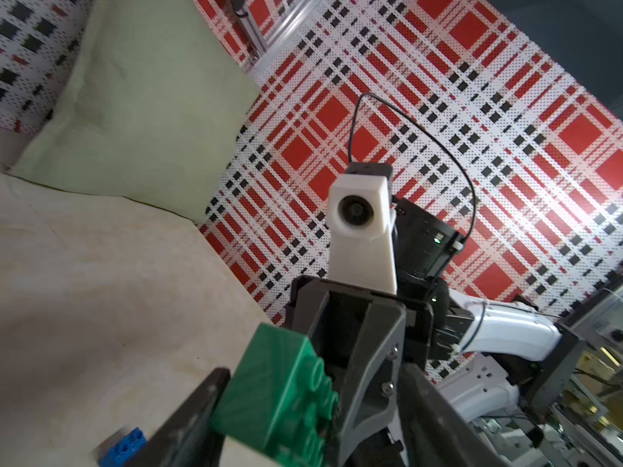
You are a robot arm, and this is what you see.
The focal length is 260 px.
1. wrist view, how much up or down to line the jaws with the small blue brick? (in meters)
down by 0.197 m
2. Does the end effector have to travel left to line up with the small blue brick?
yes
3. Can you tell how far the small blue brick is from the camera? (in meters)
0.249 m
